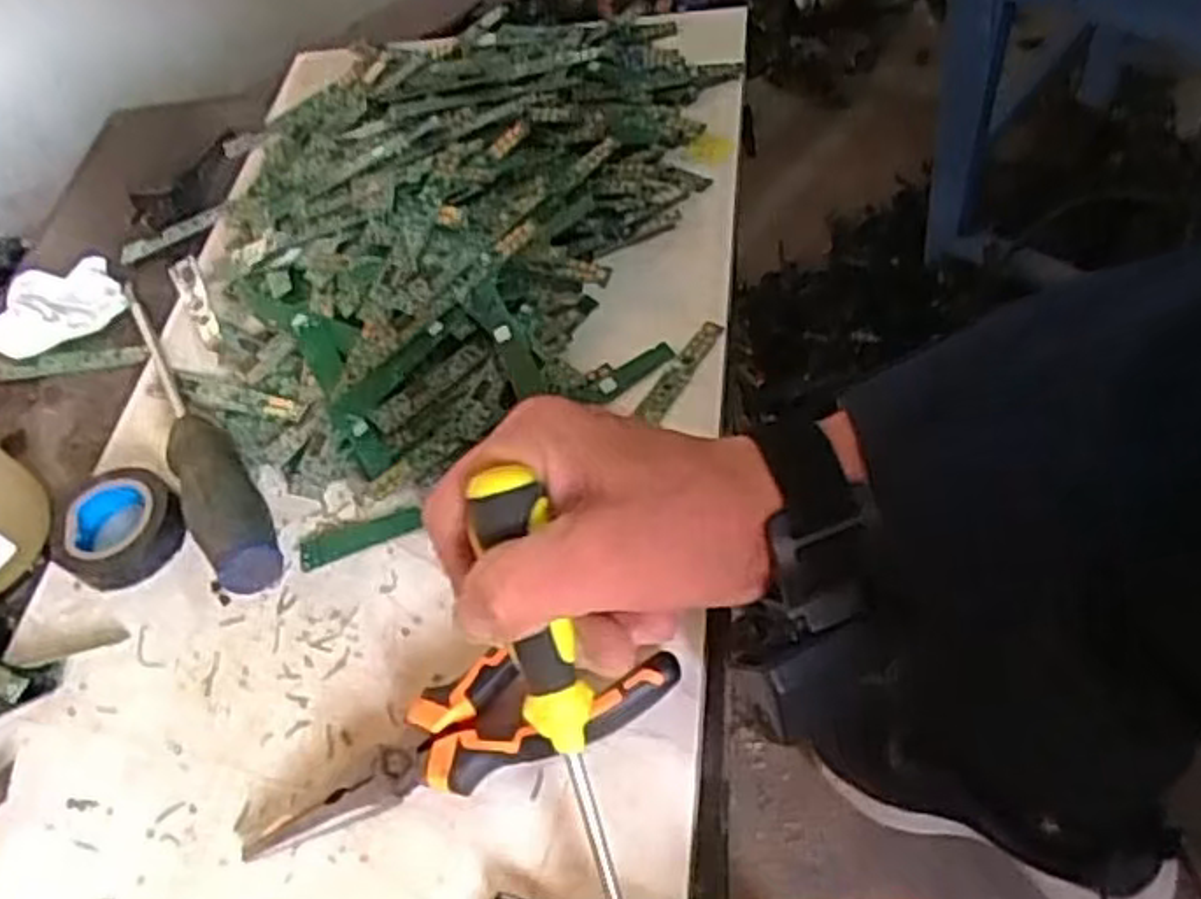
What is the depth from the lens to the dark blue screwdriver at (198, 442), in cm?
47.8
